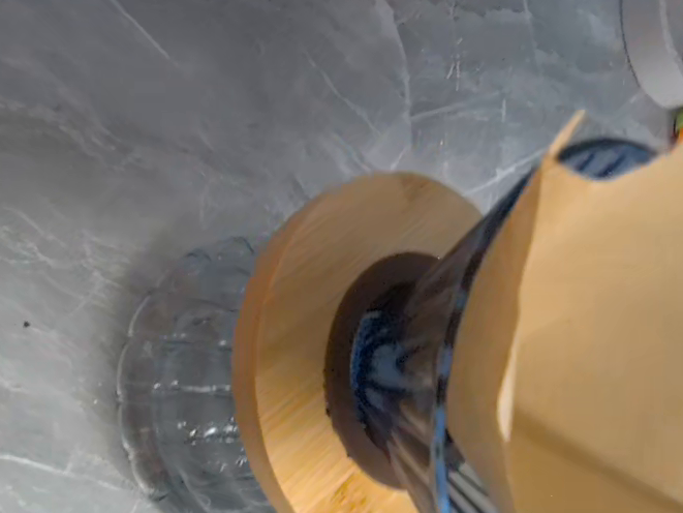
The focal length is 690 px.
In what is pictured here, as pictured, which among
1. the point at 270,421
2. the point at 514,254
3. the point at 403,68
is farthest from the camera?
the point at 403,68

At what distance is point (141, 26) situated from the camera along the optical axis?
268 mm

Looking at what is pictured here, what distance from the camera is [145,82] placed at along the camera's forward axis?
266 mm

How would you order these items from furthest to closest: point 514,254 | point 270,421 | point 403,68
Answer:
point 403,68 > point 270,421 > point 514,254

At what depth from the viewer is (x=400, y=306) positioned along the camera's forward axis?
0.18 meters

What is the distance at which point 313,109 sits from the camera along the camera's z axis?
31.1 centimetres

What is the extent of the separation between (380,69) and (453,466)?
0.25 m

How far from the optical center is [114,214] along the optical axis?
0.25 meters

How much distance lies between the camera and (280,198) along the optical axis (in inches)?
11.64

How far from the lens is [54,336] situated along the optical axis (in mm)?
234

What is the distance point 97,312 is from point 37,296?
21mm

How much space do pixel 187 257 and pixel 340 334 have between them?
0.11 m

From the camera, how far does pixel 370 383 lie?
169mm

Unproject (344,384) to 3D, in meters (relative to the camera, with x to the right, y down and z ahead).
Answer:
(0.000, 0.030, 0.171)

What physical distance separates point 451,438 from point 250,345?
6.3cm

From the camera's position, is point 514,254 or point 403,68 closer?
point 514,254

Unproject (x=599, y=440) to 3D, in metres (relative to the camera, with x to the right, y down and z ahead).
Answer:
(0.064, 0.043, 0.171)

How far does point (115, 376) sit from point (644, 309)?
17.4 centimetres

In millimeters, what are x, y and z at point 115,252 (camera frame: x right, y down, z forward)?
(-82, 0, 251)

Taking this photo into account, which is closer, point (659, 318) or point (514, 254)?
point (514, 254)

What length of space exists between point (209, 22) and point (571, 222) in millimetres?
211

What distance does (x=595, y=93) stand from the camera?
0.43 m
